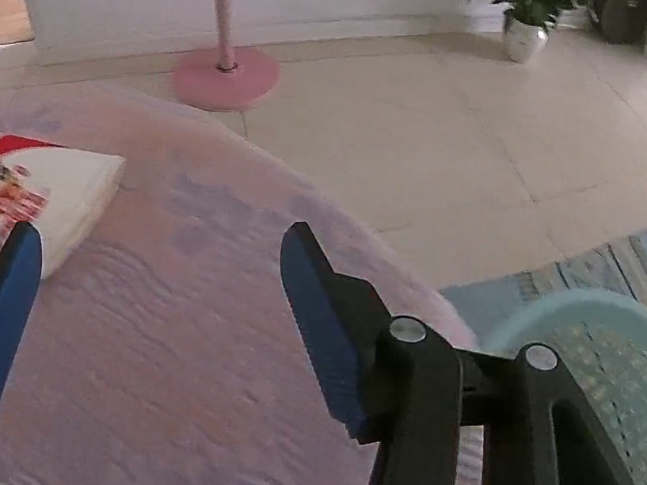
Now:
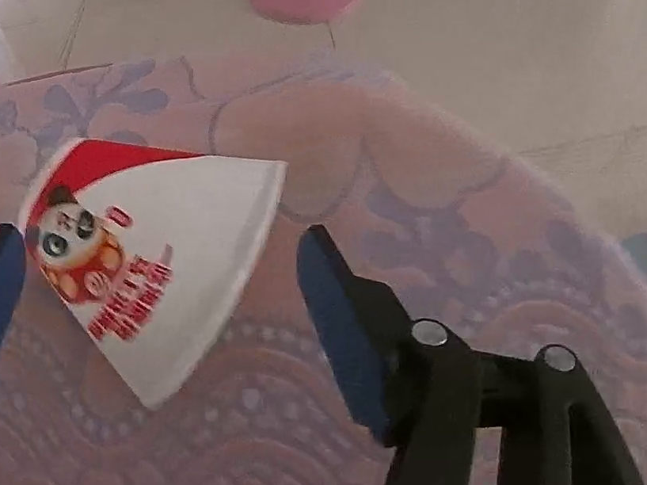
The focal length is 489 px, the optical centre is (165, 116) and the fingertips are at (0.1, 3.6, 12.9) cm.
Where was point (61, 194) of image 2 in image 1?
out of view
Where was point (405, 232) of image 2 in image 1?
[191, 198]
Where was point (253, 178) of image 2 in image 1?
[103, 163]
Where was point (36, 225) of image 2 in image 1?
out of view
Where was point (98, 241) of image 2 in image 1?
[8, 182]
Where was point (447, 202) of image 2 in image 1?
[221, 184]
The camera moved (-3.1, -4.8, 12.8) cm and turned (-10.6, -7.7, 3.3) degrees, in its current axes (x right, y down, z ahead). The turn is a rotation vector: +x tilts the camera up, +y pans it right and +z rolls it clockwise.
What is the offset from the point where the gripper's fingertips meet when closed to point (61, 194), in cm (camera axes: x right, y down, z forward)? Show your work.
Same point in image 1: out of view, so can't triangulate
Estimated depth ≈ 15.6 cm
Right of the camera = (x - centre x) × depth / focal length = (61 - 165) × 15.6 / 489 = -3.3 cm
Down from the camera = (y - centre y) × depth / focal length = (194 - 116) × 15.6 / 489 = 2.5 cm
From the fingertips = (right, down, depth) - fingertips = (-3.3, 2.5, 15.6) - (0.1, 3.6, 12.9) = (-3.4, -1.1, 2.7) cm
Would the fingertips close on that exact spot? no
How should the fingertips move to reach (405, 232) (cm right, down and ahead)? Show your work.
Same point in image 1: (191, 198)
Lens distortion: too large to triangulate
Estimated depth ≈ 15.6 cm
Right of the camera ≈ 8.6 cm
Down from the camera ≈ 4.1 cm
From the fingertips = (right, down, depth) - fingertips = (8.6, 4.1, 15.6) - (0.1, 3.6, 12.9) = (8.5, 0.5, 2.7) cm
Would the fingertips close on that exact spot? no
